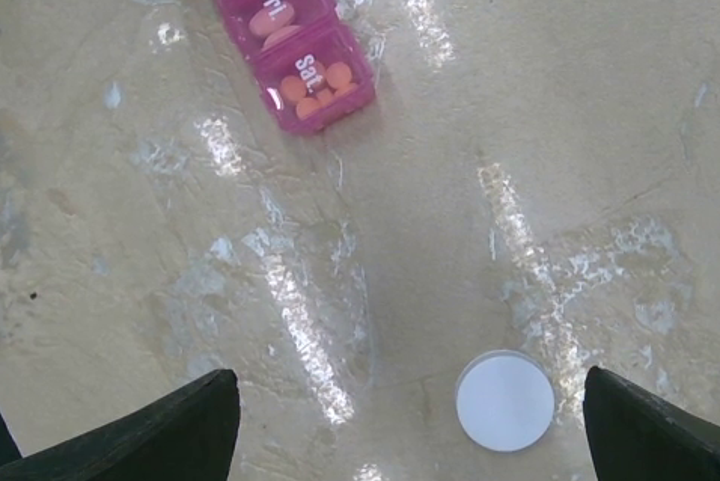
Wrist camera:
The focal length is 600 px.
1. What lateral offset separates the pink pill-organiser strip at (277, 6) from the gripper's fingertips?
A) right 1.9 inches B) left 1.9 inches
B) left 1.9 inches
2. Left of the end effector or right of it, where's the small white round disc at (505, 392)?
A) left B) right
B) right
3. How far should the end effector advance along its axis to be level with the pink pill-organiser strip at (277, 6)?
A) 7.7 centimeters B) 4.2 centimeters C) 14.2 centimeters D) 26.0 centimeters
C) 14.2 centimeters
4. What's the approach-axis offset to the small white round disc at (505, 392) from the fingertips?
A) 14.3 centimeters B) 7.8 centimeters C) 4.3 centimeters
C) 4.3 centimeters
